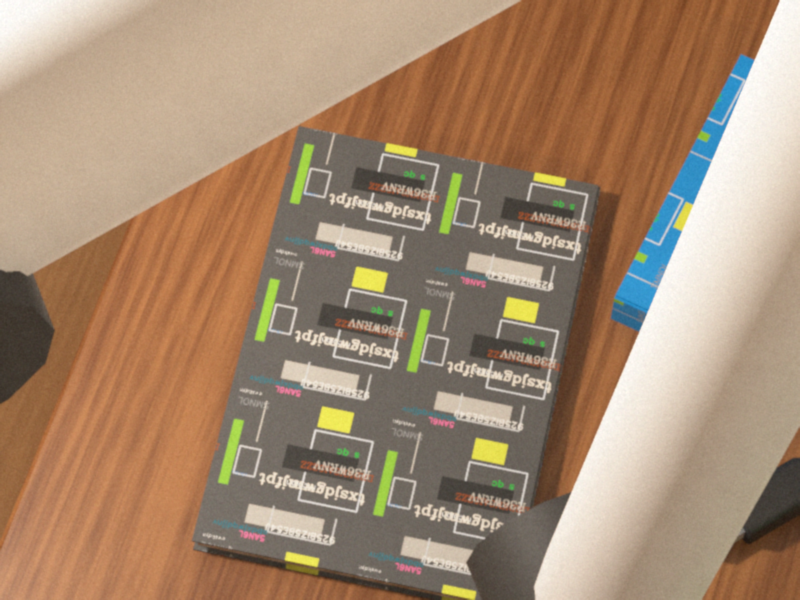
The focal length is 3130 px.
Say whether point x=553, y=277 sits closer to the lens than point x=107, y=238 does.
yes
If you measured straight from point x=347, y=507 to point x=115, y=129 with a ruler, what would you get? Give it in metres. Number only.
0.603
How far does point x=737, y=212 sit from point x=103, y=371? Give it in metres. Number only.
0.515
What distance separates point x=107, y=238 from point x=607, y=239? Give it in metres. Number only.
1.077
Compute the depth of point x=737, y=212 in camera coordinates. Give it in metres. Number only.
0.723
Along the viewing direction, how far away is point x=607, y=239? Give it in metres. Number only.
1.223
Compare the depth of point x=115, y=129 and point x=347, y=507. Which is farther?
point x=347, y=507
